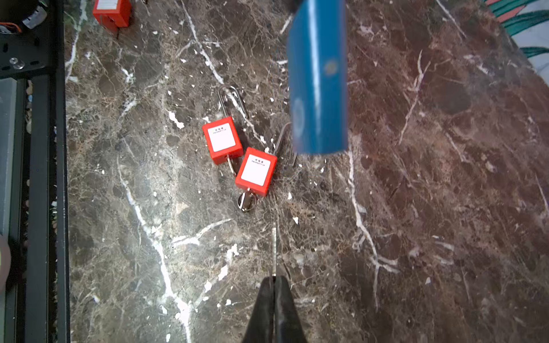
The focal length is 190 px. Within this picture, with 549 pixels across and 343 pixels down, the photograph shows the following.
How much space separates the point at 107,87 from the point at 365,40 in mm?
397

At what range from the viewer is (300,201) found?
0.241 m

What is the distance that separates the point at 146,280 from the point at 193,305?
0.058 metres

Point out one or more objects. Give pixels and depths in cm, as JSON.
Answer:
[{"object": "key", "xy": [274, 252], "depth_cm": 22.3}]

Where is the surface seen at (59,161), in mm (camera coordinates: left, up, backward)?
(266, 18, -241)

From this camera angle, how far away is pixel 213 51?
0.974 ft

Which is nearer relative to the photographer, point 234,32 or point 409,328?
point 409,328

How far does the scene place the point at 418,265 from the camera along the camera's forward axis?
0.746 ft

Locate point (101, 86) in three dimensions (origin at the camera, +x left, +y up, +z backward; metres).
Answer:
(0.240, 0.119, -0.272)

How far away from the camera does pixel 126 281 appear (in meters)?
0.210

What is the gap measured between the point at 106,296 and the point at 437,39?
0.576 meters

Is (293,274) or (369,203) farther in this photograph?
(369,203)

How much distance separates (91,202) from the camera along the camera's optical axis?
0.230m

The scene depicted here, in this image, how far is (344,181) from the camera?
0.250 meters

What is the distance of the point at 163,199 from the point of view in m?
0.235

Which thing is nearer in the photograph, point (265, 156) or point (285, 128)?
point (265, 156)

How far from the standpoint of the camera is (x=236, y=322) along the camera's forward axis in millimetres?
204

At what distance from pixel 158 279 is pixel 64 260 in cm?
10.6
